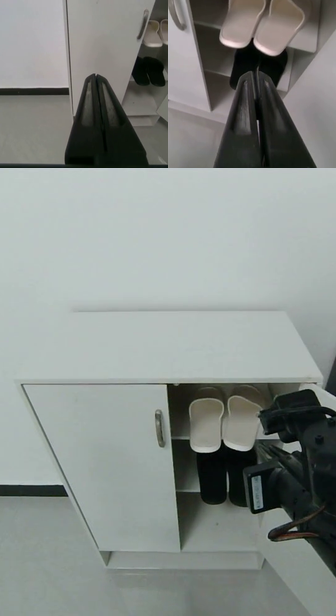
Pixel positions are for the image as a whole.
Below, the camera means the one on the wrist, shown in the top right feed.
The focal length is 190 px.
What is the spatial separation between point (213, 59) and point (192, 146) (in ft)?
1.358

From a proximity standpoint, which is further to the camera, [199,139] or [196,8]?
[199,139]

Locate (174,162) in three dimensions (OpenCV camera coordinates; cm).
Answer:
(-33.2, 33.7, 76.5)

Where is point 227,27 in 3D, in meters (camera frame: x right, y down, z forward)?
(-0.058, -0.132, 0.429)

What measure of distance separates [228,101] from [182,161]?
0.324 m

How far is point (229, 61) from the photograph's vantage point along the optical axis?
0.660 metres

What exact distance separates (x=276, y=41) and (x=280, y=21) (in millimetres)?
50

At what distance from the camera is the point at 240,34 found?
0.425 meters

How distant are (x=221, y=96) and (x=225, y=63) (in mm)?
206

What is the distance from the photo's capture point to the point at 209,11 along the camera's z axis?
486 mm

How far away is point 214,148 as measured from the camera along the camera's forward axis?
2.630 ft

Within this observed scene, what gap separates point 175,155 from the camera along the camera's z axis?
78.0 cm

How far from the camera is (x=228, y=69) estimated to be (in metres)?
0.647

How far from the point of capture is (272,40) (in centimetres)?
42.5

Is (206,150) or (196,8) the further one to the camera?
(206,150)

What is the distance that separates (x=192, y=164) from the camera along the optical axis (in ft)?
2.522
